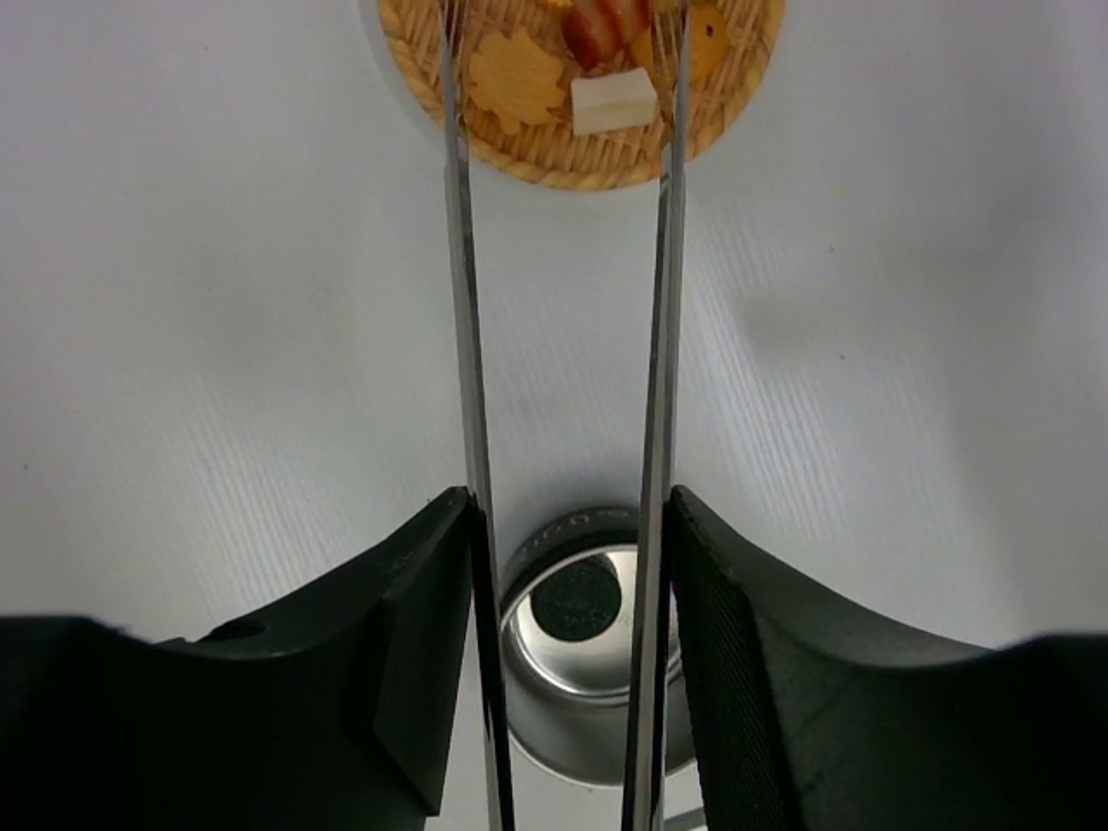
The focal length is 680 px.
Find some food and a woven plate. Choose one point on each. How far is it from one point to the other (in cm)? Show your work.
Food: at (513, 77), depth ~ 28.9 cm
Woven plate: at (544, 154), depth ~ 30.3 cm
Gap across the image ~ 3.1 cm
Depth gap = 30.3 - 28.9 = 1.4 cm
Straight-line distance = sqrt(gap across the image**2 + depth gap**2) = sqrt(3.1**2 + 1.4**2) = 3.4 cm
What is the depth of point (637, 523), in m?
0.319
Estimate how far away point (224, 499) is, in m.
0.337
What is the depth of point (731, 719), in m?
0.090
